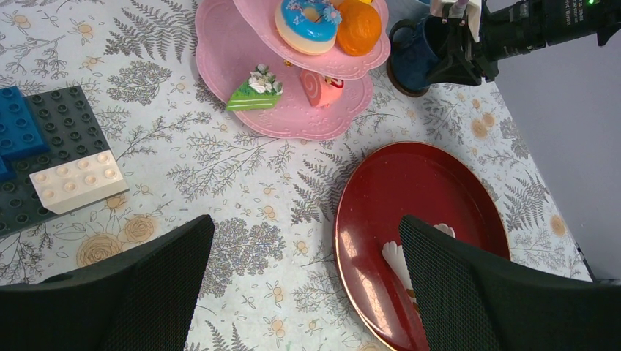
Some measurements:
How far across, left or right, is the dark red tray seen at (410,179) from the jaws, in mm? 152 to the right
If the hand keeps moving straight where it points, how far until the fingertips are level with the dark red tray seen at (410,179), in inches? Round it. 9
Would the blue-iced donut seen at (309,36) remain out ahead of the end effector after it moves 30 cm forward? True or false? False
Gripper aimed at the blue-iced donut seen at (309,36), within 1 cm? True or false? False
